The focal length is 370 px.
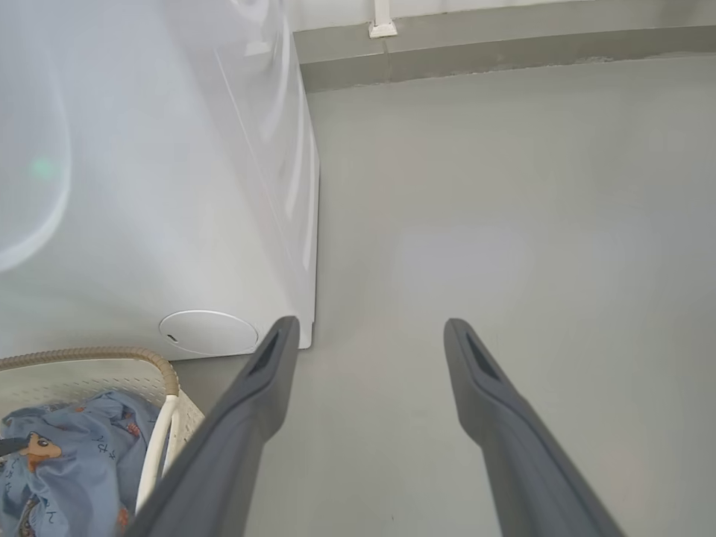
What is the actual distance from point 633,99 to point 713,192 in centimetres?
30.2

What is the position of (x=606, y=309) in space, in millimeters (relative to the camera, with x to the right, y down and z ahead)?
(312, 52, 457)

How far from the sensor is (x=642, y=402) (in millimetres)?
386

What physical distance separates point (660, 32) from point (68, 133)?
116.6 centimetres

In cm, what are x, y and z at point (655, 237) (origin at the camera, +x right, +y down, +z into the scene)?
(42.5, -4.4, 51.7)

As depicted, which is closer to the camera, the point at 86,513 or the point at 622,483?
the point at 86,513

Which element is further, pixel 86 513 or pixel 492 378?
pixel 86 513

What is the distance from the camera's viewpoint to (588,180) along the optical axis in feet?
1.99

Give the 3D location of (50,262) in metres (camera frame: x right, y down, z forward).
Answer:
(-0.261, -0.005, 0.309)

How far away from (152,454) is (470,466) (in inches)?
11.37

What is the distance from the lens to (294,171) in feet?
1.47

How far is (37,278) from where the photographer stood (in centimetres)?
32.5

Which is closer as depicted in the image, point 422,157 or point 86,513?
point 86,513

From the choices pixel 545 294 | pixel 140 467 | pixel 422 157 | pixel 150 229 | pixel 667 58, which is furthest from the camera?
pixel 667 58

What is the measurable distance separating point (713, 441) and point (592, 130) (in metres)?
0.56

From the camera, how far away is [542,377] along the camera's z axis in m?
0.41

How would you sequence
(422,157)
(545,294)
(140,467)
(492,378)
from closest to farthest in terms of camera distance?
(492,378)
(140,467)
(545,294)
(422,157)

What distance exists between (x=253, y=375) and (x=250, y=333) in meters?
0.35

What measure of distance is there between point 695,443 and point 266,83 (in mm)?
555

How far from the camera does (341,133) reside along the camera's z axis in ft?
2.58

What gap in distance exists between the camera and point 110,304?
1.188ft

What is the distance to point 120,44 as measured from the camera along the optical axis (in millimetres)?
185

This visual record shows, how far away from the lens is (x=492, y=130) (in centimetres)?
73.1
